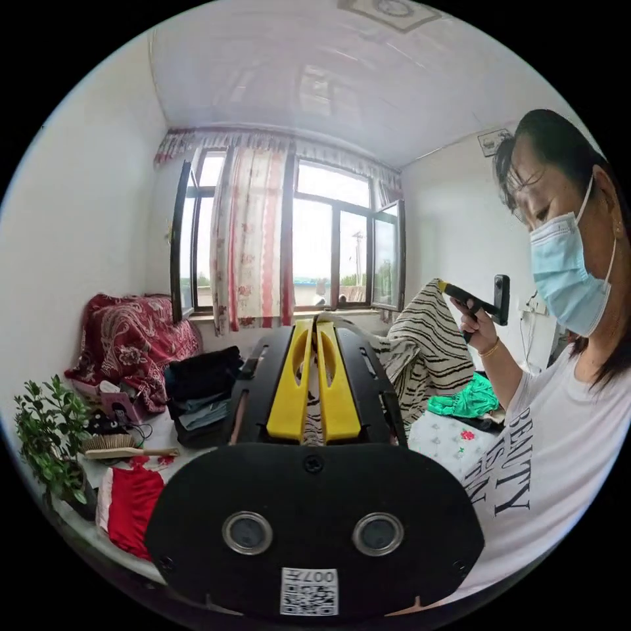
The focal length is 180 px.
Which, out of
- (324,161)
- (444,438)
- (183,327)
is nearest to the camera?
(444,438)

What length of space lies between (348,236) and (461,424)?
266.6 cm

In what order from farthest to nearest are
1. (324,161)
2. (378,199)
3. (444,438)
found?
(378,199), (324,161), (444,438)

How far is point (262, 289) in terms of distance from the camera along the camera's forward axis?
2.03 m

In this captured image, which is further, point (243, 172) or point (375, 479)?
point (243, 172)

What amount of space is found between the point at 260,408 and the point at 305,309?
2454mm

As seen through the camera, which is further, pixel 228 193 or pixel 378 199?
pixel 378 199

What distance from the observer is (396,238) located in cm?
236.4

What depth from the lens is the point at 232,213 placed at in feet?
5.60

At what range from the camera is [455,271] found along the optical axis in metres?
1.90

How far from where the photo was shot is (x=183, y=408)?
2.297 ft

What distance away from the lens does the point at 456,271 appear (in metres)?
1.89

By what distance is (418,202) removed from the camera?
222.2 centimetres

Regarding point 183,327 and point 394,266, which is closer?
point 183,327

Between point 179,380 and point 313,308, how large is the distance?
1978 millimetres

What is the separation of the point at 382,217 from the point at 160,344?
3.20 meters

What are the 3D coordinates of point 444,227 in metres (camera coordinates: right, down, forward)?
(1.655, -1.225, 1.932)

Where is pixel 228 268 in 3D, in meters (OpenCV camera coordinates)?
(-0.963, -0.552, 1.785)

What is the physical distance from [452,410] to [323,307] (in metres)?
1.94

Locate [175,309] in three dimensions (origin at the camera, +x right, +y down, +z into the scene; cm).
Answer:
(-133.2, -9.8, 141.6)

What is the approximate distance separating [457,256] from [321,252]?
180.7 cm

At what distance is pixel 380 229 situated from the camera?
2.63m

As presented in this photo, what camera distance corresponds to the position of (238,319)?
1975 mm
